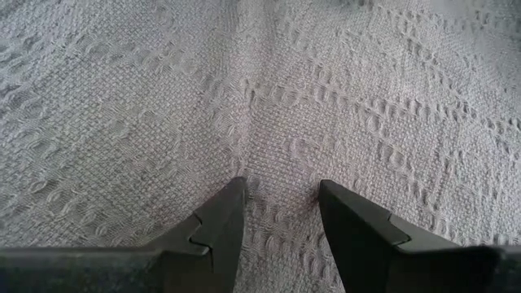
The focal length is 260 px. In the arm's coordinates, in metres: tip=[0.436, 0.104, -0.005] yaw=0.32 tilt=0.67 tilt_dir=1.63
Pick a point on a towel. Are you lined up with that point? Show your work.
Towel: at (269, 174)
Going straight down, the gripper lands at: (284, 193)
Error right in the picture ≈ -0.007 m
Error up in the picture ≈ 0.008 m
Picture right, in the arm's axes = (cos(yaw), sin(yaw)) = (cos(0.32), sin(0.32)) = (0.949, 0.315)
Picture up, in the arm's axes = (-sin(yaw), cos(yaw)) = (-0.315, 0.949)
Move = error right × picture right + error up × picture up = -0.007 × (0.949, 0.315) + 0.008 × (-0.315, 0.949) = (-0.009, 0.005) m
Target = tip + move = (0.436, 0.104) + (-0.009, 0.005) = (0.427, 0.109) m
Length of the move = √((-0.009)² + 0.005²) = 0.010 m
Lined up (within 0.02 m)? 0.010 < 0.02, so yes
